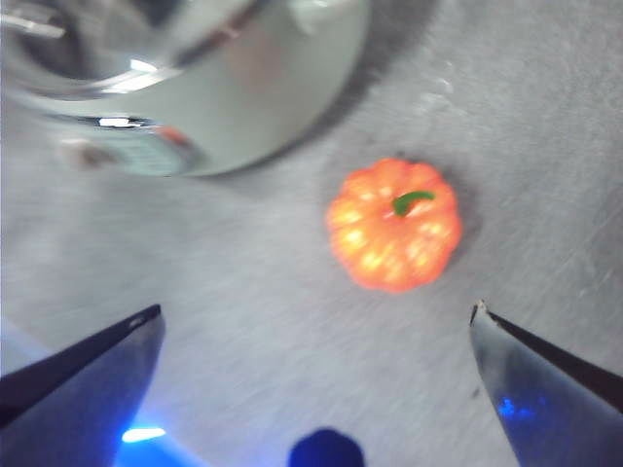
Prompt: Taking error as where the robot ended minus where it should be, in image x increasing rightward: if it should be at the orange pumpkin but ended at the lid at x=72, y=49, is the error positive or negative?
Response: negative

Prompt: If the image were wrongly displayed as its mirror image, which way would one look from the lid to find the orange pumpkin, right or left?
Response: left

